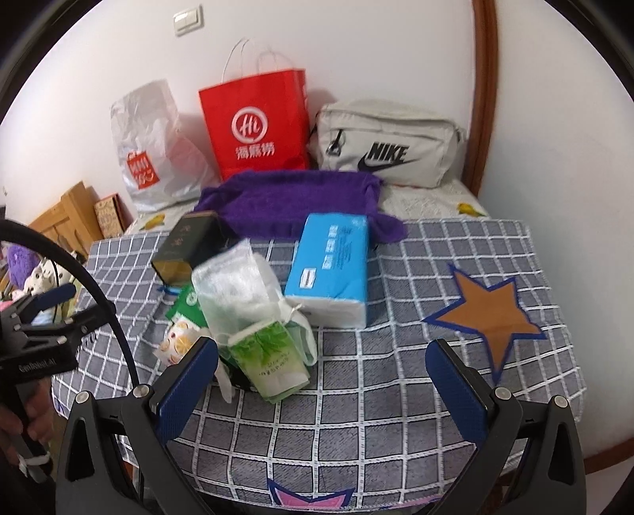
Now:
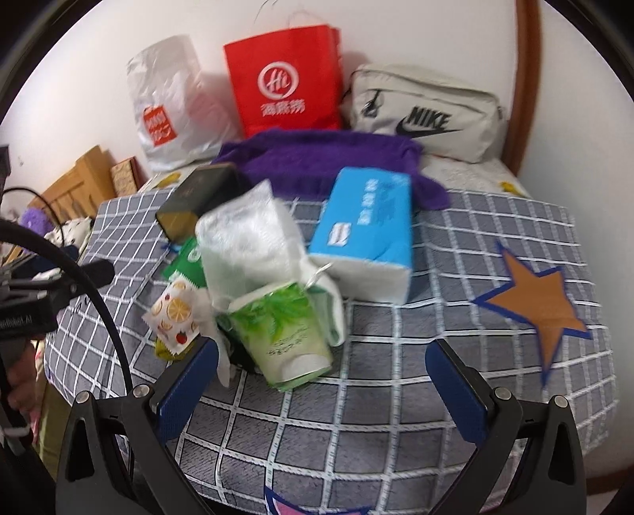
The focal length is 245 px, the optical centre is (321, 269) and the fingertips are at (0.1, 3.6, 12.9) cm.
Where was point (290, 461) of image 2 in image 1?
[285, 455]
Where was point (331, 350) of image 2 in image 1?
[308, 369]
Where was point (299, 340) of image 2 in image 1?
[282, 363]
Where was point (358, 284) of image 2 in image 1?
[325, 316]
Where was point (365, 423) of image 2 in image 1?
[339, 422]
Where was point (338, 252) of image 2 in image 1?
[307, 294]
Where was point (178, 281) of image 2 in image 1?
[181, 321]
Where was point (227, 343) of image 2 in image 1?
[227, 369]
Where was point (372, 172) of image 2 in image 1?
[334, 217]
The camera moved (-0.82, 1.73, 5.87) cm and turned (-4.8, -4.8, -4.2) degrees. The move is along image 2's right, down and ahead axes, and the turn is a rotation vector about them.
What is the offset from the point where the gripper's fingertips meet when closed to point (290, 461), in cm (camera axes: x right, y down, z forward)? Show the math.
Match in image 1: (285, 455)
Lens distortion: too large to triangulate
Depth ≈ 13.5 cm
Right of the camera ≈ -2.2 cm
Down from the camera ≈ 13.9 cm
Offset = (right, down, depth) - fingertips = (-2.2, 13.9, 13.5) - (0.1, 3.6, 12.9) = (-2.3, 10.3, 0.6) cm
Between the fingers? no
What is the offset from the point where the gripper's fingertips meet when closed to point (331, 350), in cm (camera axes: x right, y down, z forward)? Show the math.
Match in image 1: (308, 369)
Lens distortion: small
With the camera's turn undone = (308, 369) rotated by (4.8, 4.8, 4.2) degrees = (322, 345)
Shift in x = 322 - 331 = -9 px, too small to triangulate
Depth ≈ 19.8 cm
Right of the camera ≈ 0.8 cm
Down from the camera ≈ 6.8 cm
Offset = (right, down, depth) - fingertips = (0.8, 6.8, 19.8) - (0.1, 3.6, 12.9) = (0.7, 3.2, 6.9) cm
Between the fingers? no
